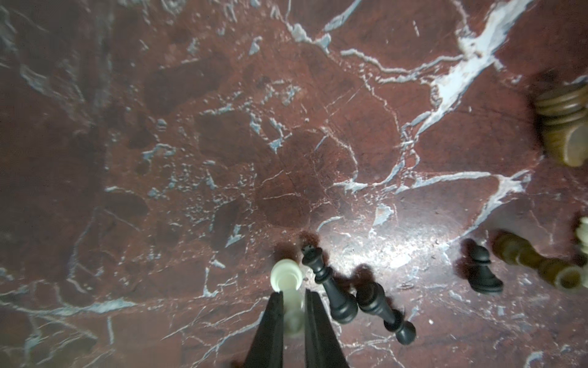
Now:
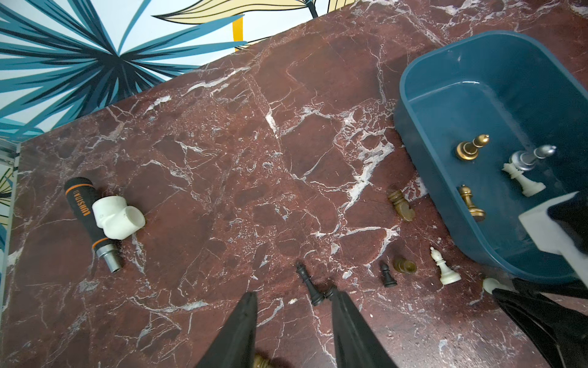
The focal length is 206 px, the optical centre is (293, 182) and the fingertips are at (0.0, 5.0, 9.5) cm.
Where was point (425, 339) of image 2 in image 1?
[509, 351]
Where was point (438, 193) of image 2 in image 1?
out of view
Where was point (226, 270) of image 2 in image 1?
[159, 251]
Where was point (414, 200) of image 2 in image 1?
out of view
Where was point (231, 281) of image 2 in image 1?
[171, 268]
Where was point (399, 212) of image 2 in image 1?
[552, 145]
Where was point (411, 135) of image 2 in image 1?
out of view
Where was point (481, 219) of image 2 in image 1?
out of view
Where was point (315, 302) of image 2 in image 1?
[338, 312]
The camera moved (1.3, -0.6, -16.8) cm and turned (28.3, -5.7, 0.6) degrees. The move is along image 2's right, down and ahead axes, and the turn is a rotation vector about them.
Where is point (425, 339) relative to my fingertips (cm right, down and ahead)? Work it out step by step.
In image 1: (509, 351)
Lens distortion: small
Without the rotation = (509, 351) rotated by (-28.3, 5.7, -0.6) degrees = (890, 795)
Shift in x = 890 - 425 = 465 px
Pixels from centre = 890 - 293 = 597 px
Depth = (focal length × move right - pixels from centre × move ahead) / shift = (206 × 1.3 - 597 × (-16.8)) / 465 = (267.8 - (-10029.6)) / 465 = 10297.4 / 465 = 22.1 cm
Right of the camera ≈ 14.2 cm
Down from the camera ≈ 15.8 cm
Offset = (right, down, depth) - fingertips = (14.2, 15.8, 22.1) - (0.0, 5.0, 9.5) = (14.2, 10.8, 12.6) cm
Between the fingers? no
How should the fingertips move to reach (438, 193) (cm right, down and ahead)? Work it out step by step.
In image 1: out of view, so can't triangulate
Depth by eye ≈ 23.0 cm
Right of the camera = (x - centre x) × depth / focal length = (438 - 293) × 23.0 / 206 = 16.2 cm
Down from the camera = (y - centre y) × depth / focal length = (193 - 182) × 23.0 / 206 = 1.2 cm
Offset = (right, down, depth) - fingertips = (16.2, 1.2, 23.0) - (0.0, 5.0, 9.5) = (16.2, -3.8, 13.5) cm
Between the fingers? no
